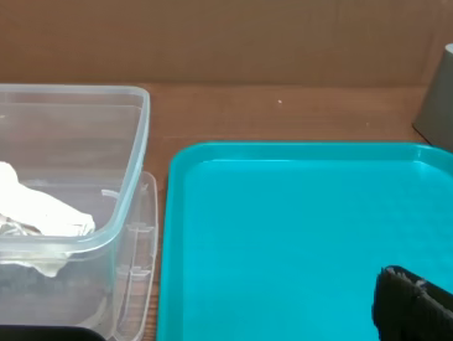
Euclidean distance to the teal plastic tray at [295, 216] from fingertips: 28 cm.
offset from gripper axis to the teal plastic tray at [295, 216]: Right by 10 cm; down by 15 cm.
